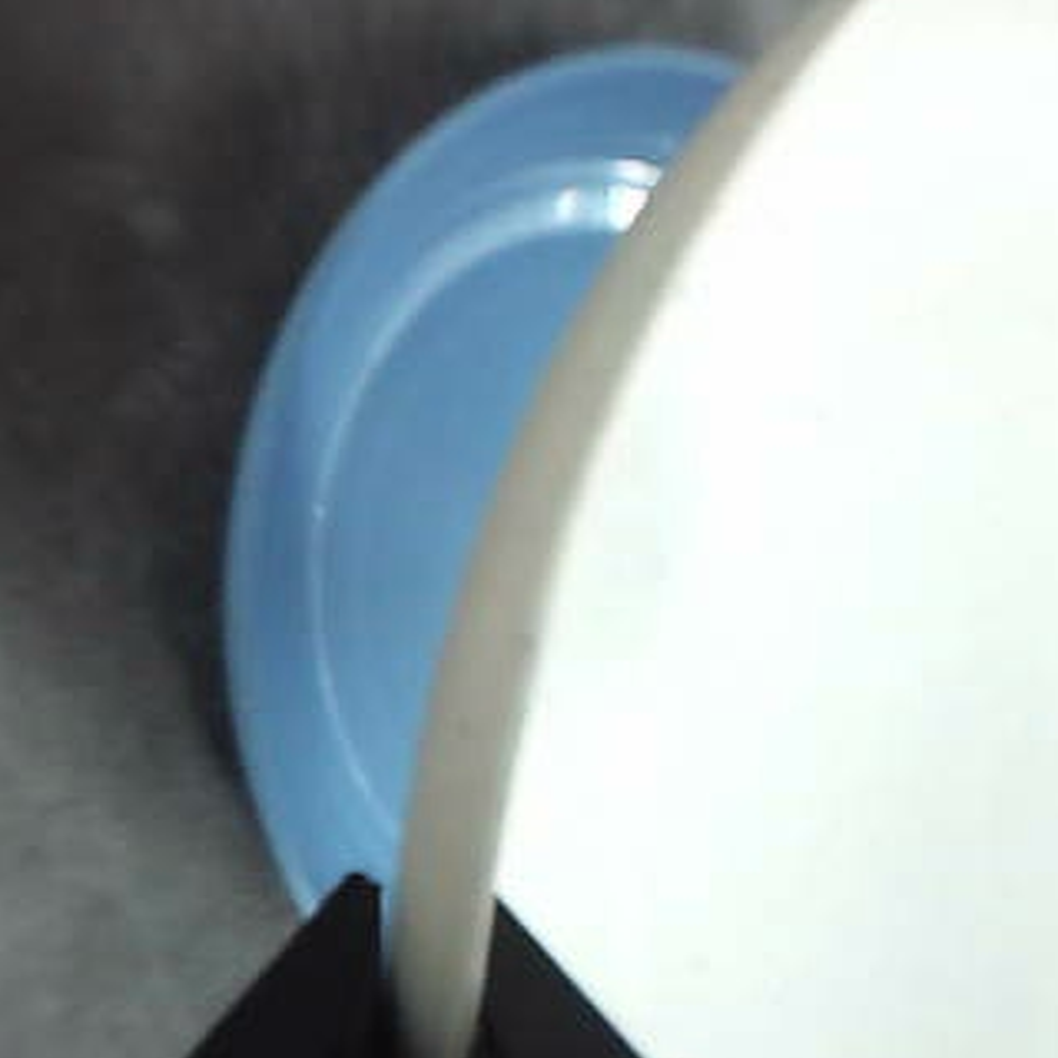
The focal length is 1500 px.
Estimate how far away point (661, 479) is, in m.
0.147
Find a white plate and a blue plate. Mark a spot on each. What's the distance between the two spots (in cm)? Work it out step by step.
White plate: pixel (990, 655), depth: about 19.3 cm
Blue plate: pixel (373, 485), depth: about 27.2 cm
Gap in the image plane: about 8.5 cm
Depth gap = 27.2 - 19.3 = 7.9 cm
Straight-line distance = sqrt(gap in the image plane^2 + depth gap^2) = sqrt(8.5^2 + 7.9^2) = 11.6 cm
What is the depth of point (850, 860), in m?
0.179
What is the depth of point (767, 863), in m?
0.168
